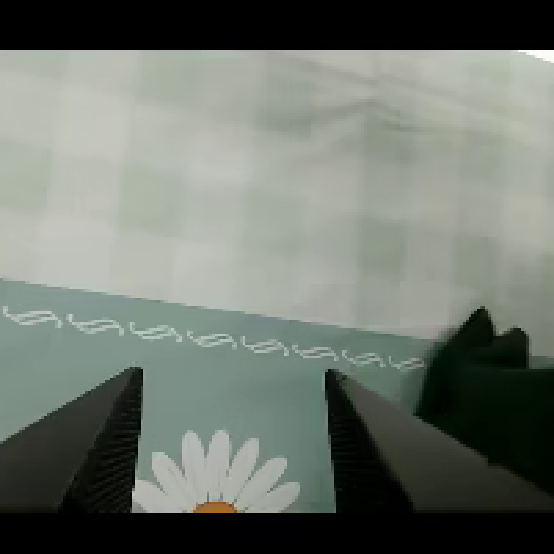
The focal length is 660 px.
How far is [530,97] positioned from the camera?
1.672 ft

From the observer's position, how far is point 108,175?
0.384m

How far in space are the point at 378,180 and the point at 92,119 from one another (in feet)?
0.627

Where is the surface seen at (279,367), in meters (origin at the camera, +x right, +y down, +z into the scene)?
(0.002, 0.057, 0.412)

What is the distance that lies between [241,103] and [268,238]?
8.7cm

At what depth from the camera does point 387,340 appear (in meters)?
0.443

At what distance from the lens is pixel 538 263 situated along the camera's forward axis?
497 millimetres

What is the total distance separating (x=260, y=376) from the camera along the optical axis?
407mm

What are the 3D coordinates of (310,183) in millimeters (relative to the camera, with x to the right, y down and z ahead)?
(21, -61, 433)

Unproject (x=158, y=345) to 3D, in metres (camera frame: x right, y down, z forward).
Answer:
(-0.069, 0.040, 0.384)

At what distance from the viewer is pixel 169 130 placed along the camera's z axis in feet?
1.314

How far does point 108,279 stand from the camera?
377 mm

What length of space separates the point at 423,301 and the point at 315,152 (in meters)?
0.124

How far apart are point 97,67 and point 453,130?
249mm

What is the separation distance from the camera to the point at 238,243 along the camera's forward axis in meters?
0.410

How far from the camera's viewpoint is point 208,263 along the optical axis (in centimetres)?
40.1

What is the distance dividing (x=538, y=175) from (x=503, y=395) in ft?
0.608

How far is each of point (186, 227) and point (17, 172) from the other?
3.93 inches
